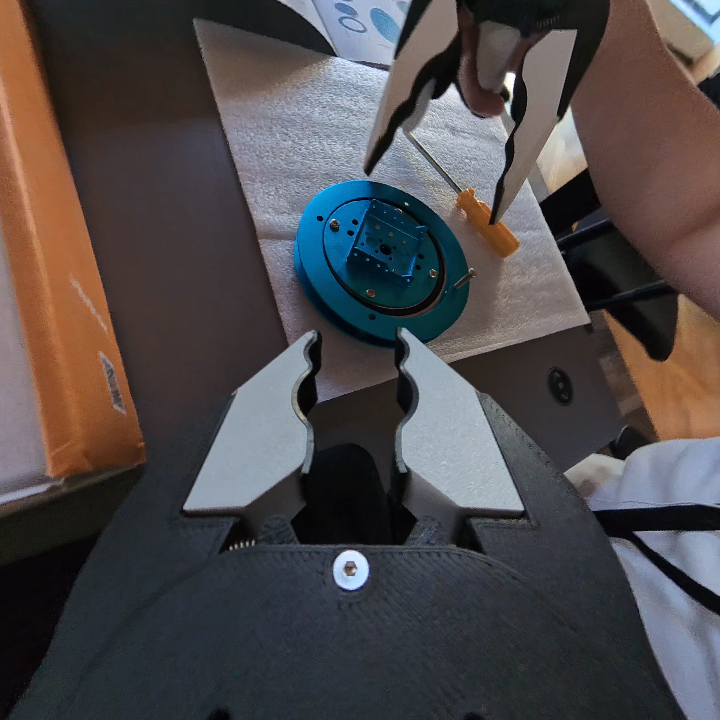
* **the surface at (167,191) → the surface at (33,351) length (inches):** 5.8
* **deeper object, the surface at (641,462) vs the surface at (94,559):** surface at (641,462)
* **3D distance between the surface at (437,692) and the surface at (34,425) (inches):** 3.5
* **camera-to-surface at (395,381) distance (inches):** 7.9
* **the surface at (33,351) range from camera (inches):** 2.5
